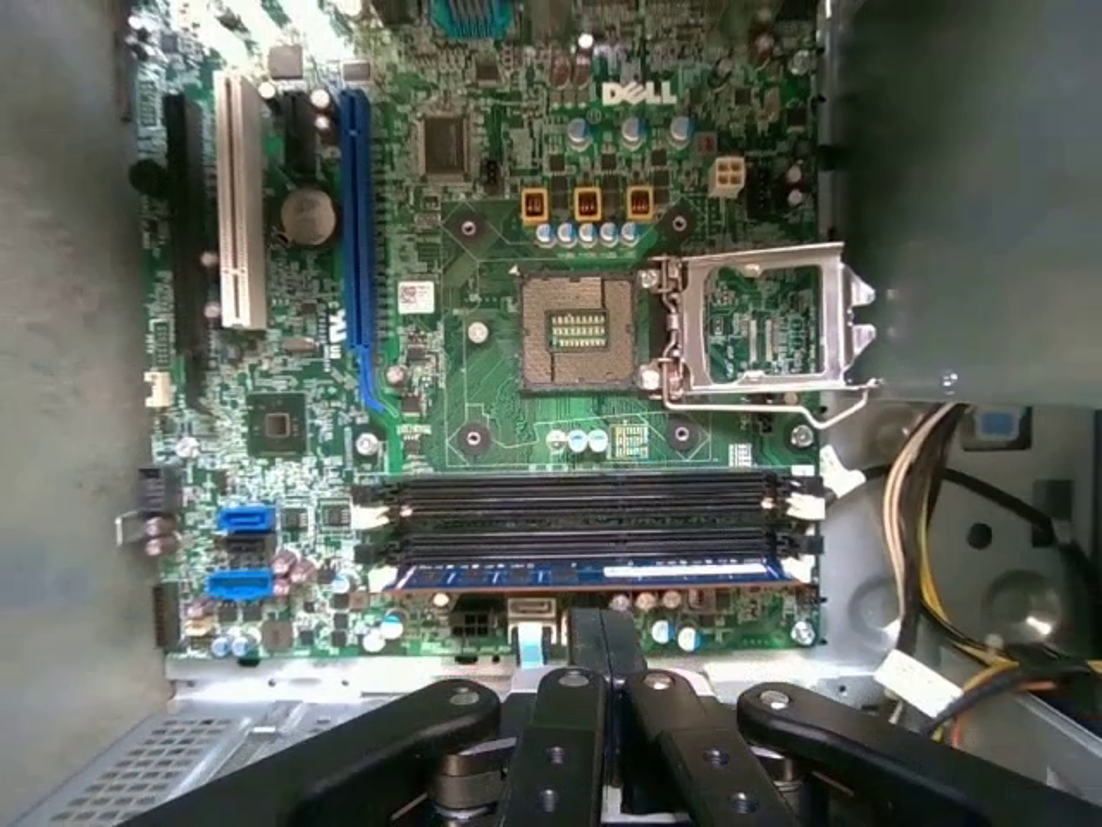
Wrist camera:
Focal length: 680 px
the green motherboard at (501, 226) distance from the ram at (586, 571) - 0.12 m.
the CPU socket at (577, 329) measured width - 0.04 m.
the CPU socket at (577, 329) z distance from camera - 0.24 m.
